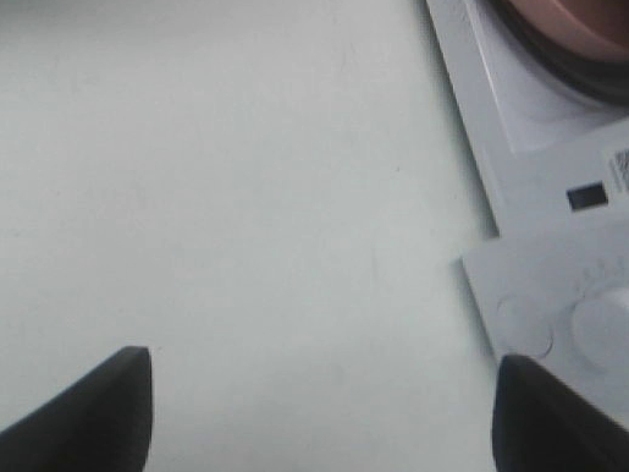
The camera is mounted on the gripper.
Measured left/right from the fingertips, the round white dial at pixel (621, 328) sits 128 mm right.
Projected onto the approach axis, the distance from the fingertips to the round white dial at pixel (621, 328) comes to 131 mm.
